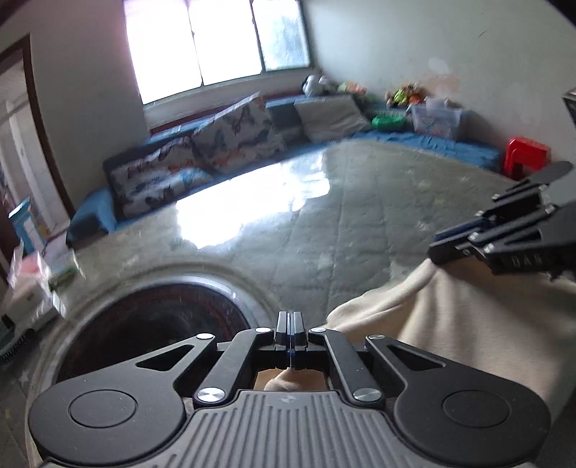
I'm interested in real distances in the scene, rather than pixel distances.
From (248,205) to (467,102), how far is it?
2078 millimetres

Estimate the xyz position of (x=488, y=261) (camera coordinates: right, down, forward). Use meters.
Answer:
(0.130, 0.005, 0.138)

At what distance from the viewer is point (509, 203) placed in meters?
0.156

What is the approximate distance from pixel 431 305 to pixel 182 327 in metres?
0.206

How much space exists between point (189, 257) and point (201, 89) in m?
2.564

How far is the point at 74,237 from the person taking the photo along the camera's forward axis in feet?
3.064

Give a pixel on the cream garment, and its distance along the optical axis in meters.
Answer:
(468,323), 0.151 meters

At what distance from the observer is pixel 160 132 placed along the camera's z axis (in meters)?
1.675

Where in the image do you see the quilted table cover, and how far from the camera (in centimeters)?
(342,223), 31.5 centimeters

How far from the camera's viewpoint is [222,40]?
2.043 meters

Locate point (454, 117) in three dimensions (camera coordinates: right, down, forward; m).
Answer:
(1.175, -0.970, 1.449)

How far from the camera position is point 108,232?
1041mm

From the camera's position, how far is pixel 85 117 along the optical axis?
50.52 inches

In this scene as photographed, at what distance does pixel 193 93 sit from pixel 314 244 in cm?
259.3

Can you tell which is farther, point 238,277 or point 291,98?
point 291,98

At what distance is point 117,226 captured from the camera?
1221 mm

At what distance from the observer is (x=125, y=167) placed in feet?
4.766

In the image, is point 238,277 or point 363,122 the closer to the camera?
point 238,277
